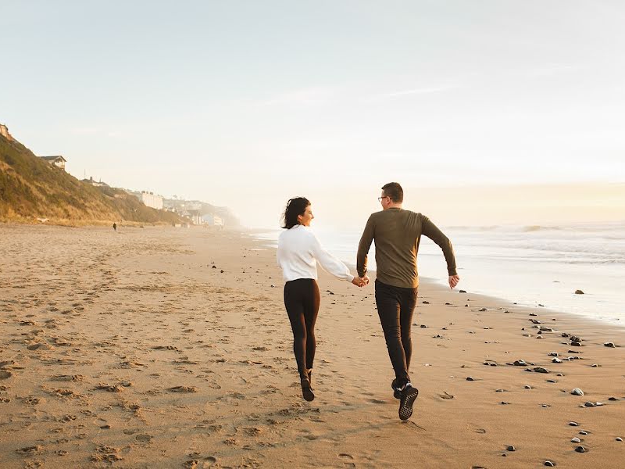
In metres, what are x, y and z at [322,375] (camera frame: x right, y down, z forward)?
(0.13, 1.91, 6.51)

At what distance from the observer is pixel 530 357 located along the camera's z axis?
7.80 m

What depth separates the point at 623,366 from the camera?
7228 millimetres

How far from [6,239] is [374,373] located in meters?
34.1

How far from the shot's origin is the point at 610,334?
30.7 ft

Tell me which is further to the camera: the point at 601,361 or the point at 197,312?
the point at 197,312

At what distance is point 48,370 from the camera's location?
20.0 feet

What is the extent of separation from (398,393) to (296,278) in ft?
5.72

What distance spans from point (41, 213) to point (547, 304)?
253 ft

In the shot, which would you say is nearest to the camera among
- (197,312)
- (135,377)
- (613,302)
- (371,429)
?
(371,429)

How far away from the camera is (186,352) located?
7.41 meters

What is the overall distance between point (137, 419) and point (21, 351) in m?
3.22

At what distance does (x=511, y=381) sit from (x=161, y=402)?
448cm

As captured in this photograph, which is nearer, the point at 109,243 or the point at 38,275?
the point at 38,275

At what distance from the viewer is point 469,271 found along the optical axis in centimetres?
2258

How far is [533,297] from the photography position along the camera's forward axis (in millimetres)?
14557

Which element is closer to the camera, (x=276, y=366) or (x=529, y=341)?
(x=276, y=366)

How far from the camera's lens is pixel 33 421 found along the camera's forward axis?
180 inches

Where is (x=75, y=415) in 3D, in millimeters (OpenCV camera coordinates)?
(-2392, 1825, 4775)

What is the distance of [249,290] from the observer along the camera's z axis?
14.7 metres

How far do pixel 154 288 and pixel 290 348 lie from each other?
7222mm

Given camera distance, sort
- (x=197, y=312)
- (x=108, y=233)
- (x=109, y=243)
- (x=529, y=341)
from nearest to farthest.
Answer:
(x=529, y=341) < (x=197, y=312) < (x=109, y=243) < (x=108, y=233)

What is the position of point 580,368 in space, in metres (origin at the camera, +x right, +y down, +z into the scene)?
(3.91, 1.95, 7.13)
